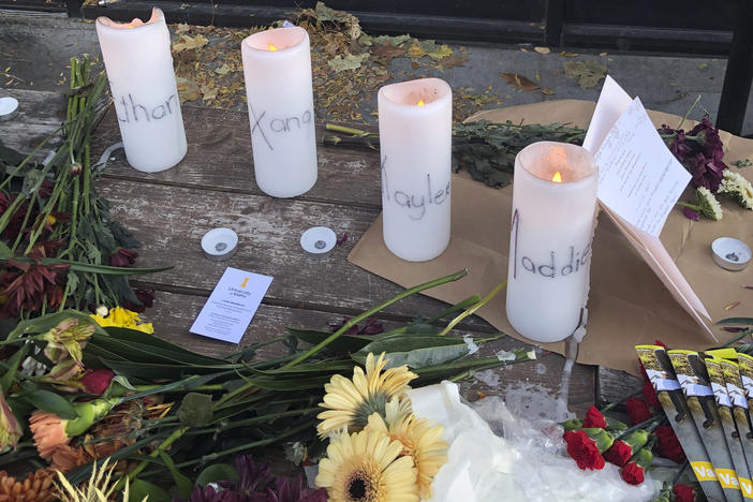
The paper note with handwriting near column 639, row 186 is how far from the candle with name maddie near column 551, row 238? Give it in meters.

0.165 meters

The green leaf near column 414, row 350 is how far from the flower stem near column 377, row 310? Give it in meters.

0.063 meters

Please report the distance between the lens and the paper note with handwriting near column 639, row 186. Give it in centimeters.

117.2 centimeters

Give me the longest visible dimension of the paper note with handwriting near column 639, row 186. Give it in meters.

0.290 meters

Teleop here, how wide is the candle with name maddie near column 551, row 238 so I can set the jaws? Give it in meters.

0.075 meters

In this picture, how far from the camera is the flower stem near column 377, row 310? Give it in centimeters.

104.2 centimeters

